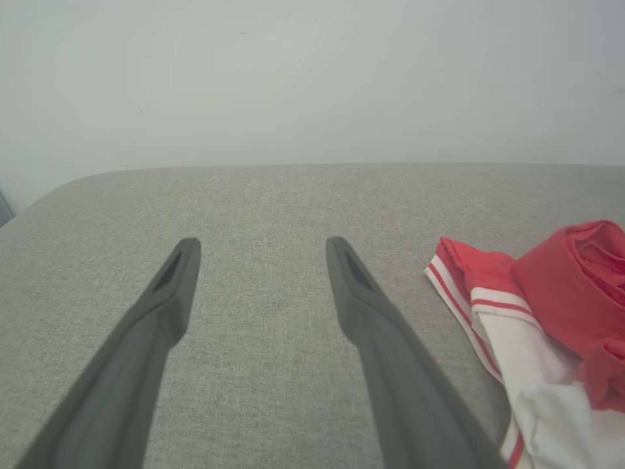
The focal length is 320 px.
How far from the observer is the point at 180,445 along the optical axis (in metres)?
0.162

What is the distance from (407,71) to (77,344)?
58.4cm

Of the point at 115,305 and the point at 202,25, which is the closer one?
the point at 115,305

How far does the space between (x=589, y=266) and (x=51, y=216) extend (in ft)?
1.588

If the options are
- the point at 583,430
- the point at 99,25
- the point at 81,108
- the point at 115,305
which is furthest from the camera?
the point at 81,108

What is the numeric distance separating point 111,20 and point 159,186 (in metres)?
0.330

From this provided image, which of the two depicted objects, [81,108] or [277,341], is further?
[81,108]

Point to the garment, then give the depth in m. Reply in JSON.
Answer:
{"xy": [596, 293], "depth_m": 0.162}

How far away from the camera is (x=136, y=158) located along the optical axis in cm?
61.5

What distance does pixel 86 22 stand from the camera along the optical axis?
46.8 centimetres

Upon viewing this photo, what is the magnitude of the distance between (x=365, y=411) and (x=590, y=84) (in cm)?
68.6

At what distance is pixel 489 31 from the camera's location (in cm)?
51.1

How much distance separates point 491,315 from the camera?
0.199 metres

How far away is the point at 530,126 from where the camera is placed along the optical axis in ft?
1.978

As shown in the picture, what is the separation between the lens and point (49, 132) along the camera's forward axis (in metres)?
0.573

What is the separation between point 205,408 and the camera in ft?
0.580

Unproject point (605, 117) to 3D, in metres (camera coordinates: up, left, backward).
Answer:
(0.211, -0.526, -0.597)

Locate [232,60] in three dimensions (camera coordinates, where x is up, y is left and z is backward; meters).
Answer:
(0.296, 0.134, -0.516)
